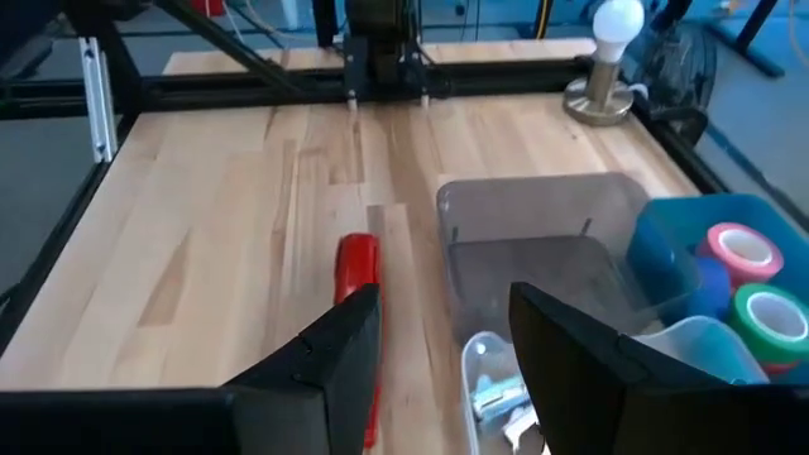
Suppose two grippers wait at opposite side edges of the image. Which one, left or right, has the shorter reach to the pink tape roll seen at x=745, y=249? Right
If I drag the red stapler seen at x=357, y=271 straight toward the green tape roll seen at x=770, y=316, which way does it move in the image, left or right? Right
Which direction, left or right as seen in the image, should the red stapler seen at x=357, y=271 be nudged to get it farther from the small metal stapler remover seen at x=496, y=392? Left
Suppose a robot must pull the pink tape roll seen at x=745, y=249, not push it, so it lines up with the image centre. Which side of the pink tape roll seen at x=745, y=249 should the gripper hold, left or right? Left
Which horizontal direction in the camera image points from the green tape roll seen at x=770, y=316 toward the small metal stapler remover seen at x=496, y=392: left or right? Left
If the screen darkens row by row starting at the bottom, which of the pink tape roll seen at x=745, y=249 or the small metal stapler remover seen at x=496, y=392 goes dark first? The small metal stapler remover
